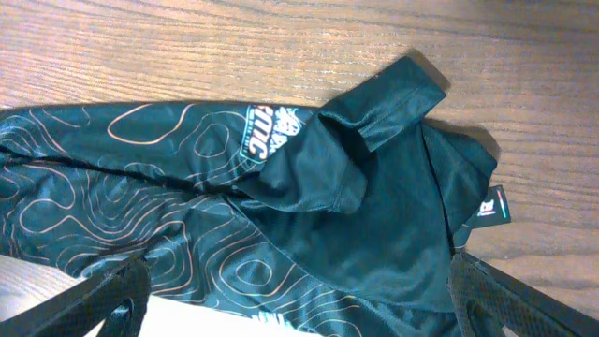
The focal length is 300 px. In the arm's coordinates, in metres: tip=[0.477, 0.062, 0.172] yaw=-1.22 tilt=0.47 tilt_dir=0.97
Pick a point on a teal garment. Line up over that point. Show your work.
Teal garment: at (290, 209)
Spot straight below the gripper: (352, 202)
Error right in the image: about -0.048 m
Error up in the image: about -0.007 m
Image right, in the arm's axes = (cos(yaw), sin(yaw)) = (cos(-1.22), sin(-1.22)) = (0.344, -0.939)
Image up, in the arm's axes = (-sin(yaw), cos(yaw)) = (0.939, 0.344)
Move = error right * image right + error up * image up = -0.048 * (0.344, -0.939) + (-0.007) * (0.939, 0.344) = (-0.023, 0.043) m
New position = tip + move = (0.477, 0.062) + (-0.023, 0.043) = (0.454, 0.105) m
Length of the move = sqrt((-0.023)^2 + 0.043^2) = 0.049 m
Lined up already (within 0.02 m)? 0.049 >= 0.02, so no
